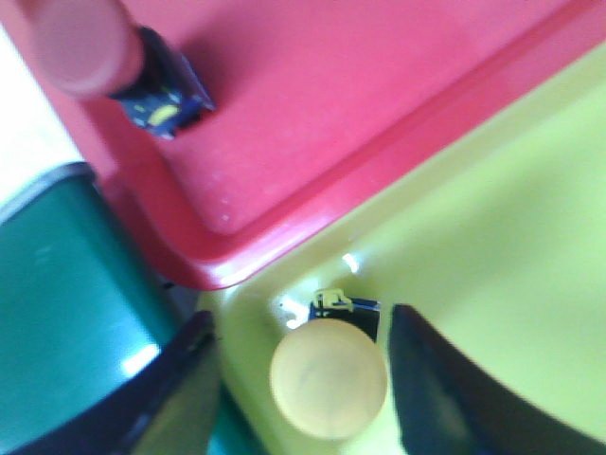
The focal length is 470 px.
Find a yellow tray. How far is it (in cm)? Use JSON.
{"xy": [492, 246], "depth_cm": 21.0}
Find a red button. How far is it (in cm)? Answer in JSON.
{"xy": [80, 43], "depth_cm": 16.0}
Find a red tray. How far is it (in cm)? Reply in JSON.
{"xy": [379, 104], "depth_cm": 21.8}
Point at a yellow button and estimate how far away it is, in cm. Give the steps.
Pixel: (328, 377)
Endpoints: (280, 342), (376, 417)
Size in pixels = sqrt((376 - 280)^2 + (417 - 342)^2) = 122 px
Real size ≈ 3.8 cm
Depth = focal length * real size / size in pixels = 470 * 3.8 / 122 = 14.6 cm
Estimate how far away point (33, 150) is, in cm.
25.2
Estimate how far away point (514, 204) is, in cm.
20.9
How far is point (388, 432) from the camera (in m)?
0.220
